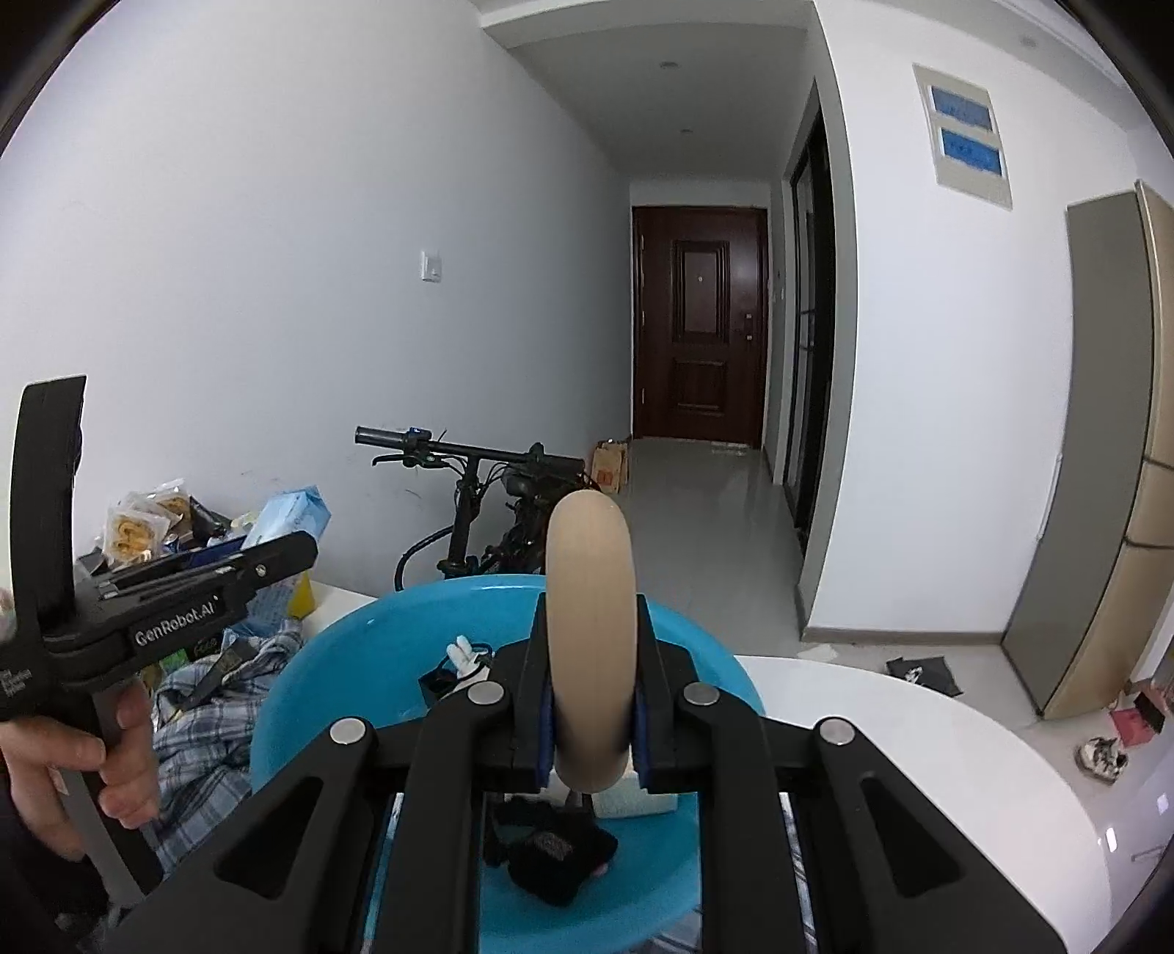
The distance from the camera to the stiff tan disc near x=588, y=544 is 79 mm.
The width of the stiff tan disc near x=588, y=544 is 16 mm.
